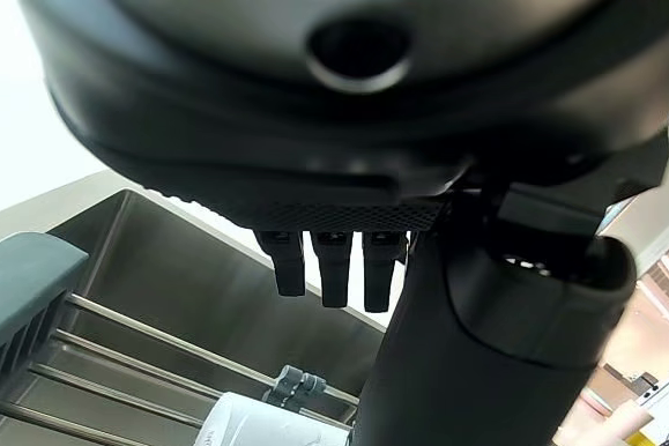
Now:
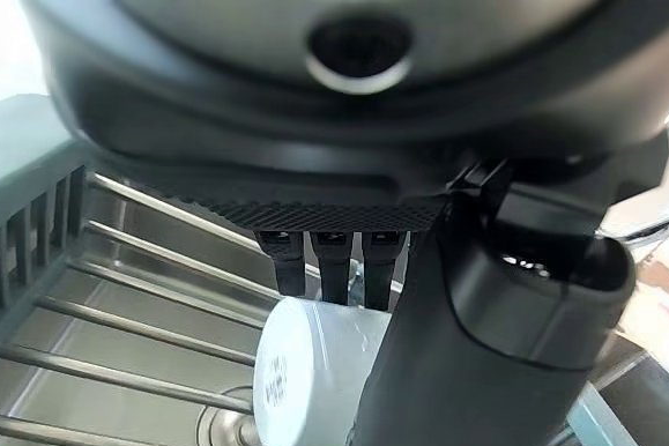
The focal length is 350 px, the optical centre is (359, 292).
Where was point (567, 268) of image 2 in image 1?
on the gripper
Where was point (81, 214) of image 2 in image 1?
[51, 326]
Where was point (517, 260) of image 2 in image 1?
on the gripper
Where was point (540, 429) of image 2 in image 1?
on the gripper
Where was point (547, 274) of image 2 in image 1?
on the gripper
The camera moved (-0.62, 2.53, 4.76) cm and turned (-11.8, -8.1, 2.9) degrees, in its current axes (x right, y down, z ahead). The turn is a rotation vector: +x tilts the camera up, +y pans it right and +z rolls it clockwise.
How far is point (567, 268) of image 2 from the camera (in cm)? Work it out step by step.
Match in image 1: it moves with the camera, so can't triangulate
Depth ≈ 6.1 cm
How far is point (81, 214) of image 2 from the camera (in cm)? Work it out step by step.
Match in image 1: (51, 326)
Lens distortion: small
Corrected for the turn = (51, 326) rotated by (11.8, 8.1, -2.9) degrees = (130, 267)
Parallax in y = 267 - 214 = 53 px
Pixels from centre = 267 - 292 = -25 px
Depth = (focal length · move down - pixels from centre · move ahead) / parallax = (350 · 2.53 - (-25) · 4.76) / 53 = (885.5 - (-119)) / 53 = 1004.5 / 53 = 19.0 cm
